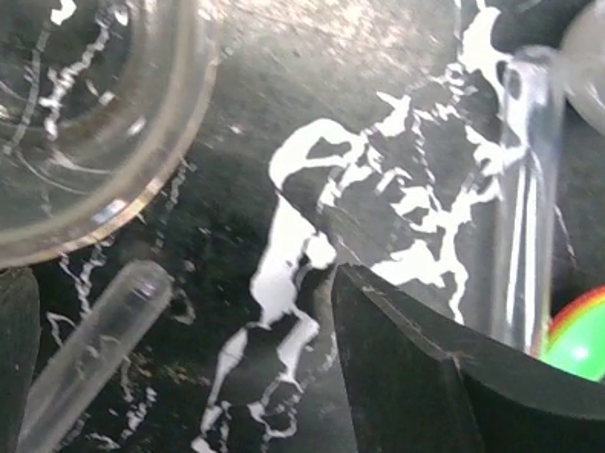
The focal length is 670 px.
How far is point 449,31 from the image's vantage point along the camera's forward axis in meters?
0.155

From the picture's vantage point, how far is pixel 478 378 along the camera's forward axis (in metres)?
0.086

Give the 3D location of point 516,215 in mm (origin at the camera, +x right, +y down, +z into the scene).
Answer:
(51, -3, 170)

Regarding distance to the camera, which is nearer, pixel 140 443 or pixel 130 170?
pixel 130 170

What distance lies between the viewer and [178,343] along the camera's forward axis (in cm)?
16.0

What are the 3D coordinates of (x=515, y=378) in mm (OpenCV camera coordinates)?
(25, 18, 86)

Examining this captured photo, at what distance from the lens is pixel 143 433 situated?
16.5 cm

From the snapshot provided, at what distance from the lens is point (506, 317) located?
0.177m

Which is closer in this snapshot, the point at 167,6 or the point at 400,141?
the point at 167,6

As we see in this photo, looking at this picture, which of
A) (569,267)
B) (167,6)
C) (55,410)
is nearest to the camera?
(167,6)

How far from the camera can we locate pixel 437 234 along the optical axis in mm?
169

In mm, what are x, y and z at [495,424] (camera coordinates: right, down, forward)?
(20, 21, 75)

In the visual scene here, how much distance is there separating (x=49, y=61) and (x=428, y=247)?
0.099 metres

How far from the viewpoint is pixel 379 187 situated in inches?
6.36

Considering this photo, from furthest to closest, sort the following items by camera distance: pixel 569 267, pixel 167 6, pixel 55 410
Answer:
pixel 569 267, pixel 55 410, pixel 167 6

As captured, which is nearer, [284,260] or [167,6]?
[167,6]

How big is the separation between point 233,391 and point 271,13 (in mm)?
92

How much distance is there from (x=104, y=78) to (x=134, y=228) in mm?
35

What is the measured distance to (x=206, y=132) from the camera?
14.7 centimetres

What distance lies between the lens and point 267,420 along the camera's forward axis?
0.172 meters

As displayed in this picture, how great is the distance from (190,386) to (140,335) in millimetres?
19

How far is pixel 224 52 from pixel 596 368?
0.398ft

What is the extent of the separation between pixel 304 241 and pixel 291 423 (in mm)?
49
